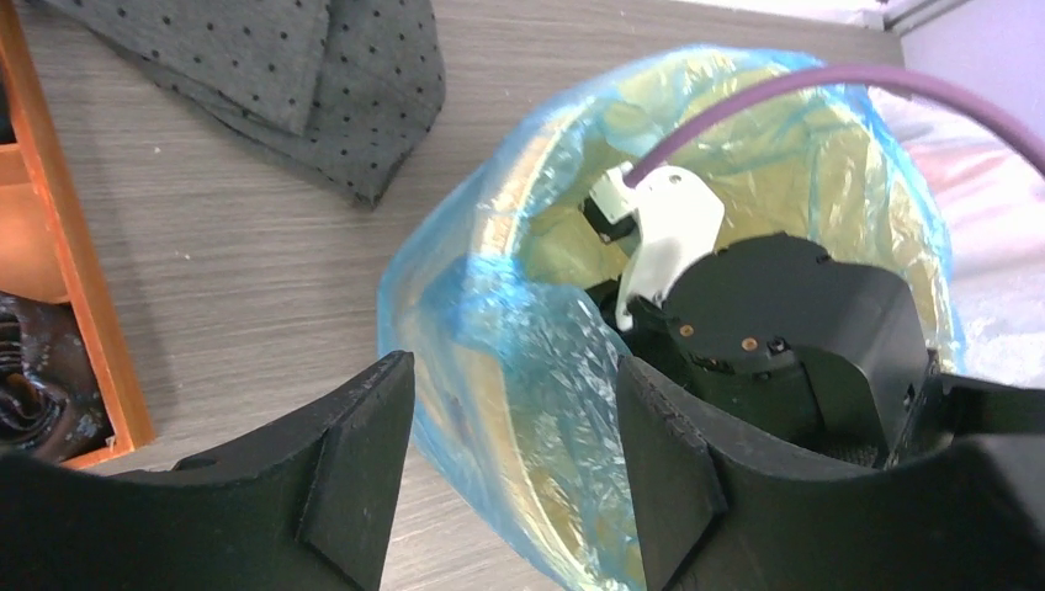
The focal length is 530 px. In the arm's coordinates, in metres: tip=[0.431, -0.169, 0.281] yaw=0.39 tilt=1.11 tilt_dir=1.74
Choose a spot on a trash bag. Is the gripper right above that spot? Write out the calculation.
Trash bag: at (488, 308)
Where the gripper would land: (502, 364)
Error right in the picture ≈ -0.004 m
Error up in the picture ≈ 0.016 m
Picture right, in the arm's axes = (cos(yaw), sin(yaw)) = (cos(0.39), sin(0.39)) = (0.925, 0.380)
Picture up, in the arm's axes = (-sin(yaw), cos(yaw)) = (-0.380, 0.925)
Move = error right · picture right + error up · picture up = -0.004 · (0.925, 0.380) + 0.016 · (-0.380, 0.925) = (-0.010, 0.013) m
Target = tip + move = (0.431, -0.169) + (-0.010, 0.013) = (0.421, -0.156) m
Distance to move = √((-0.010)² + 0.013²) = 0.016 m
Lined up (within 0.02 m)? 0.016 < 0.02, so yes
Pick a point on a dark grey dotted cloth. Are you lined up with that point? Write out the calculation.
Dark grey dotted cloth: at (313, 73)
Where the gripper would land: (502, 364)
Error right in the picture ≈ -0.057 m
Error up in the picture ≈ 0.192 m
Picture right, in the arm's axes = (cos(yaw), sin(yaw)) = (cos(0.39), sin(0.39)) = (0.925, 0.380)
Picture up, in the arm's axes = (-sin(yaw), cos(yaw)) = (-0.380, 0.925)
Move = error right · picture right + error up · picture up = -0.057 · (0.925, 0.380) + 0.192 · (-0.380, 0.925) = (-0.126, 0.156) m
Target = tip + move = (0.431, -0.169) + (-0.126, 0.156) = (0.305, -0.013) m
Distance to move = √((-0.126)² + 0.156²) = 0.201 m
Lined up (within 0.02 m)? 0.201 ≥ 0.02, so no
